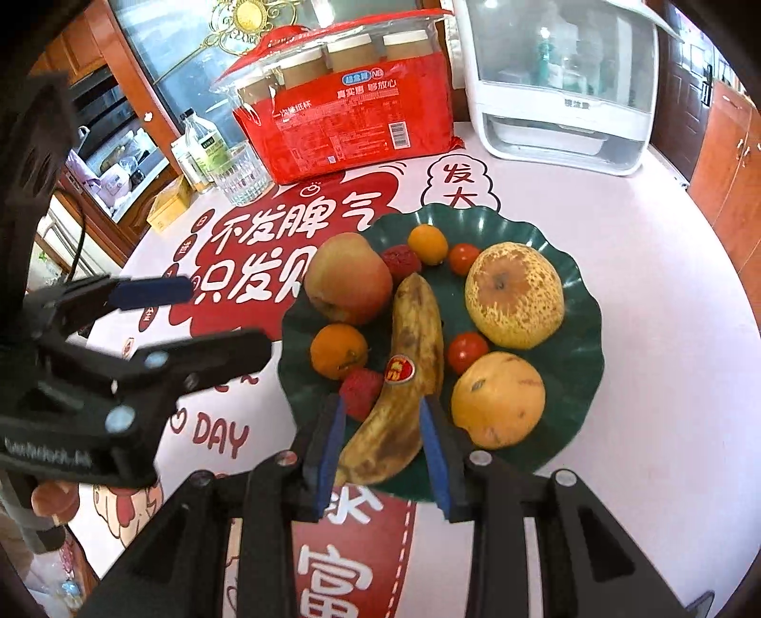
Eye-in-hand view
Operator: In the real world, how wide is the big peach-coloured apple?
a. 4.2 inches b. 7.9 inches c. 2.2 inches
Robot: c
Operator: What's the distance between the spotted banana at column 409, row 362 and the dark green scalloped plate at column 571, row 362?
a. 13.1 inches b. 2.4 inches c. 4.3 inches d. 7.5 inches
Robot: c
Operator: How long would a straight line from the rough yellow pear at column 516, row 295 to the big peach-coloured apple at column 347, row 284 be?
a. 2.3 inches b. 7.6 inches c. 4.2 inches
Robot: c
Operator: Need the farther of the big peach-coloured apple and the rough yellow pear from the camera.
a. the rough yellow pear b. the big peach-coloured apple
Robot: b
